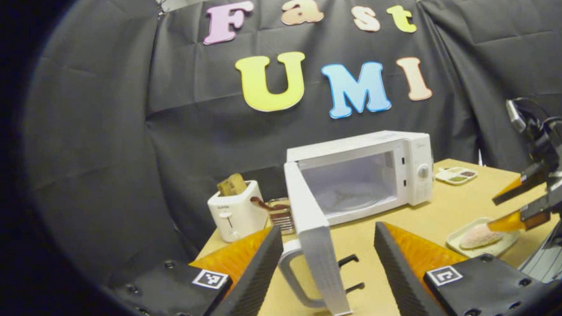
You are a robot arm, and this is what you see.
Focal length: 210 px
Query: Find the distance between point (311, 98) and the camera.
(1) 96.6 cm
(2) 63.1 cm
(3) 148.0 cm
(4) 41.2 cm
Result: (1)
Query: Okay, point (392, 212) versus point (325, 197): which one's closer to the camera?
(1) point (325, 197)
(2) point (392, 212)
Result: (2)
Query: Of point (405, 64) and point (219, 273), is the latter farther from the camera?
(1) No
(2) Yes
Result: (1)
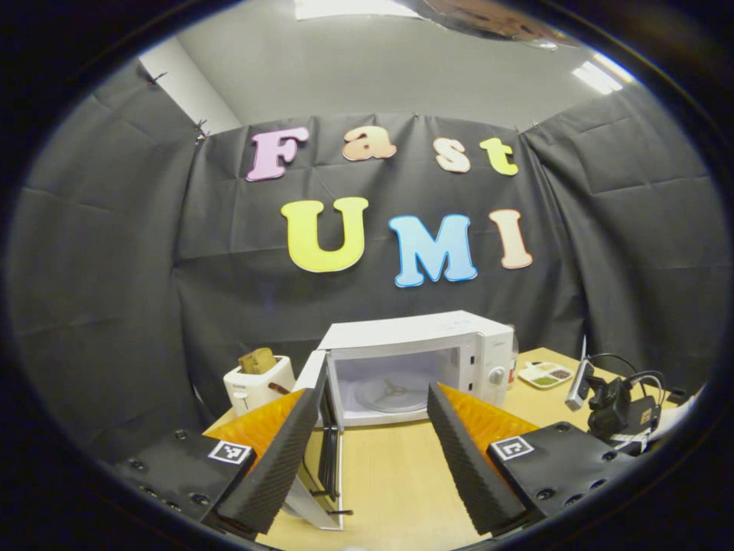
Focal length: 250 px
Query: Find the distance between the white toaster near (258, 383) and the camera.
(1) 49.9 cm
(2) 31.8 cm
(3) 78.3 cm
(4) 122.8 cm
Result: (1)
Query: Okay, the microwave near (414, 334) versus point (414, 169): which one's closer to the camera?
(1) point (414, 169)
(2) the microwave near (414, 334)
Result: (2)
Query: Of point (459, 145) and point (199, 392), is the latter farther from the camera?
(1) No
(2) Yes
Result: (1)
